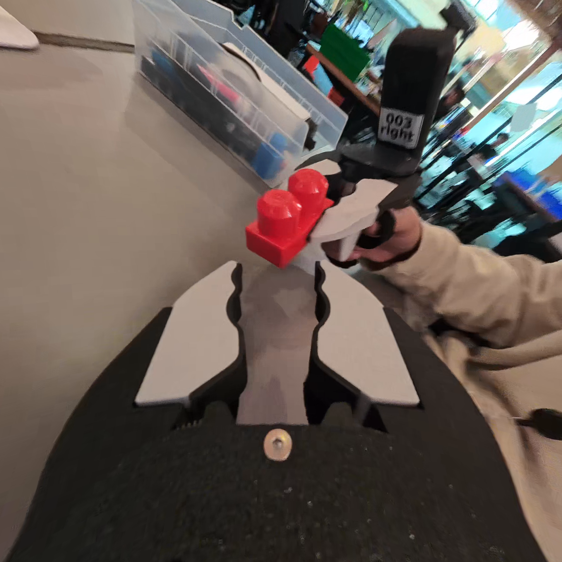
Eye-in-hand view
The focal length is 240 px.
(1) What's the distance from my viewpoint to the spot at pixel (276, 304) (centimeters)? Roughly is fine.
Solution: Measured from the camera, the spot at pixel (276, 304) is 24 centimetres away.
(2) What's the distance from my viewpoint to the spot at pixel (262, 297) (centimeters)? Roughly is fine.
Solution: The spot at pixel (262, 297) appears at a camera distance of 24 centimetres.
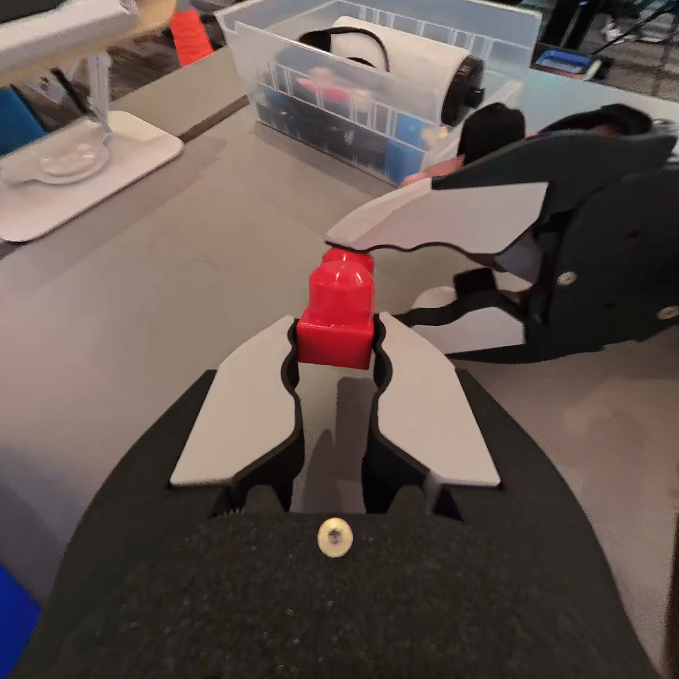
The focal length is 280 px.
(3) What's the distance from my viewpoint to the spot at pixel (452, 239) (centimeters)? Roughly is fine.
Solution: Measured from the camera, the spot at pixel (452, 239) is 12 centimetres away.
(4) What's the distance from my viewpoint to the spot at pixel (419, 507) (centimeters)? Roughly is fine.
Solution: The spot at pixel (419, 507) appears at a camera distance of 6 centimetres.
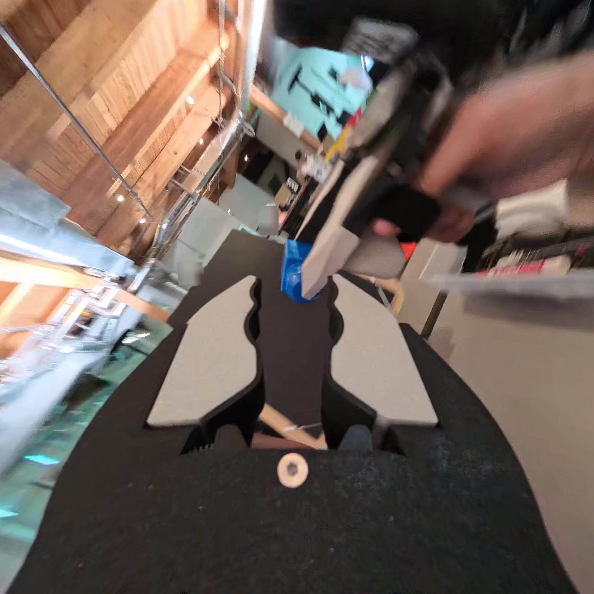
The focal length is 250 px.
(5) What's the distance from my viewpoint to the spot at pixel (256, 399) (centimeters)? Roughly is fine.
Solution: Measured from the camera, the spot at pixel (256, 399) is 7 centimetres away.
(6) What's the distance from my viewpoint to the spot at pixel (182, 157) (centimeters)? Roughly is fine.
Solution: The spot at pixel (182, 157) appears at a camera distance of 484 centimetres.
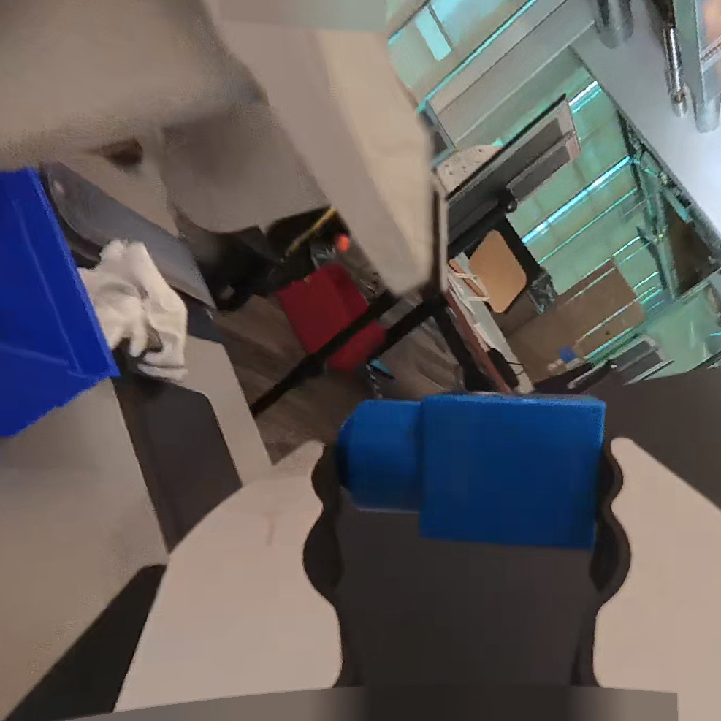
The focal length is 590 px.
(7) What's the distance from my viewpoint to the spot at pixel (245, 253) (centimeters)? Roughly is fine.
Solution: Measured from the camera, the spot at pixel (245, 253) is 140 centimetres away.
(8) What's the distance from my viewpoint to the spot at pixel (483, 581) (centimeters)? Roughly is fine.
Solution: The spot at pixel (483, 581) appears at a camera distance of 38 centimetres.
